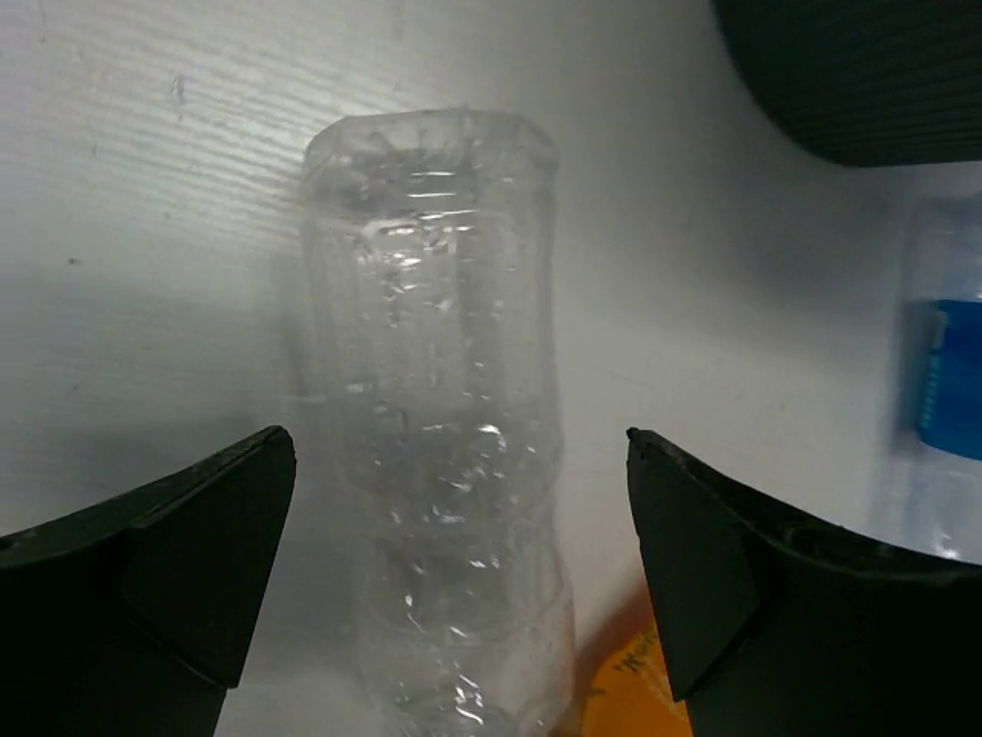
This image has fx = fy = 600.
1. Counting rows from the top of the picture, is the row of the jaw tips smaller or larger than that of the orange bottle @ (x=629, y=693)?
smaller
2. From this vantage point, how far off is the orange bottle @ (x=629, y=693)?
20.5 cm
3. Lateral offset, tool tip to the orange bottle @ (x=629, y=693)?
right 5.7 cm
